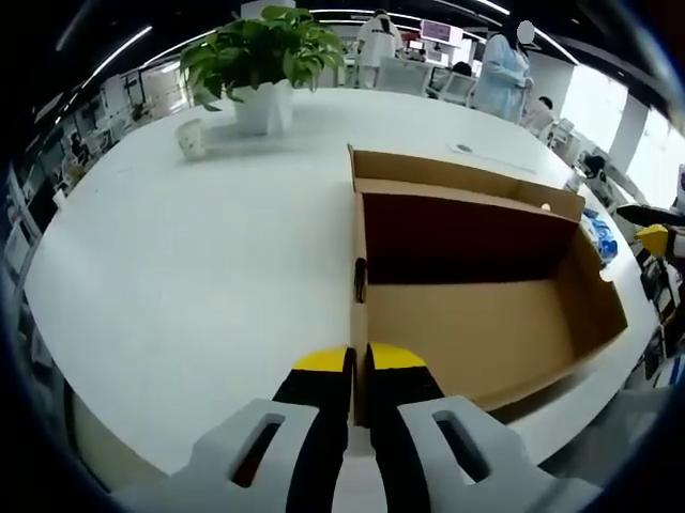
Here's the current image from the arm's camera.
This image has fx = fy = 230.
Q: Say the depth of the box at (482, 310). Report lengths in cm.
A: 19.6 cm
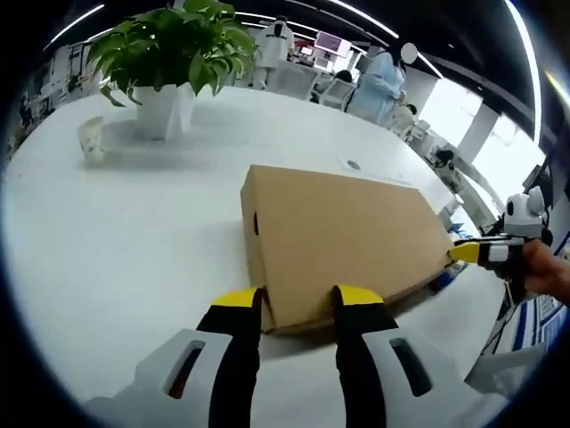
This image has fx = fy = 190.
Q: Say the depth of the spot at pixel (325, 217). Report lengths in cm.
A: 15.9 cm
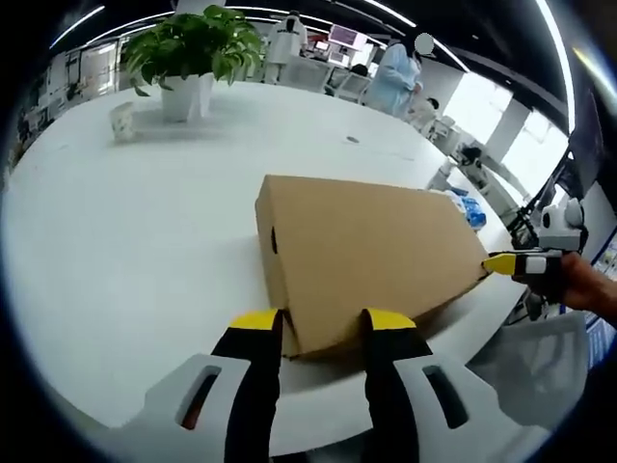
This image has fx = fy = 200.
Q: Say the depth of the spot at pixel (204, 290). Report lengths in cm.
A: 18.2 cm
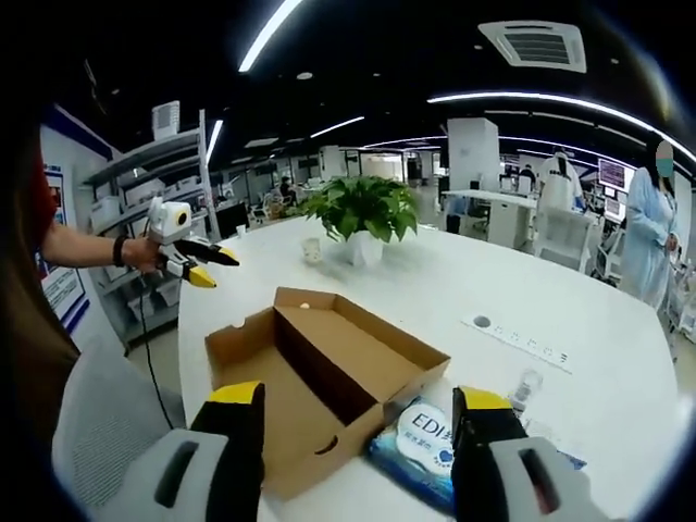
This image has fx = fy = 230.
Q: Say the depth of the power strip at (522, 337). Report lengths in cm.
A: 38.4 cm
